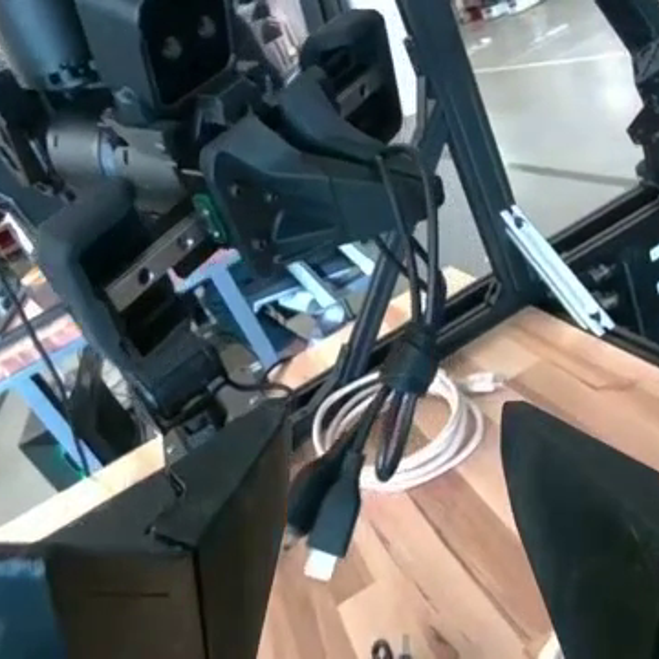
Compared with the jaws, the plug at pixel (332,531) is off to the left.
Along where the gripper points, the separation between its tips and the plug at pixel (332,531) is 2.1 inches.
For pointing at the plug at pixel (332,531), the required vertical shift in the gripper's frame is down.
